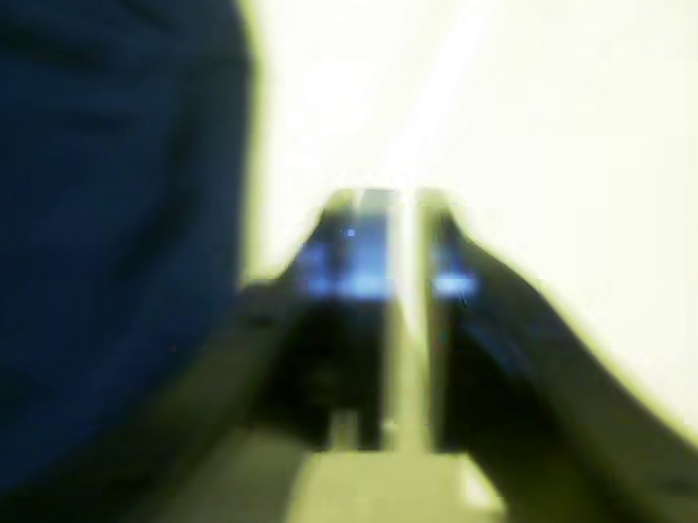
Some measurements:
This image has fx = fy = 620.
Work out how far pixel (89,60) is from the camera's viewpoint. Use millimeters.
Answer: about 192 millimeters
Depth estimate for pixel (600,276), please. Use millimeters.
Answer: about 245 millimeters
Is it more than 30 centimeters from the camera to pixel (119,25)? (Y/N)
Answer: N
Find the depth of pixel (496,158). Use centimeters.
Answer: about 23.4 centimeters
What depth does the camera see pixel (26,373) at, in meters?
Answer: about 0.182 meters
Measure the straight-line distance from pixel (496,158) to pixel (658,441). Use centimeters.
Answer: about 18.5 centimeters
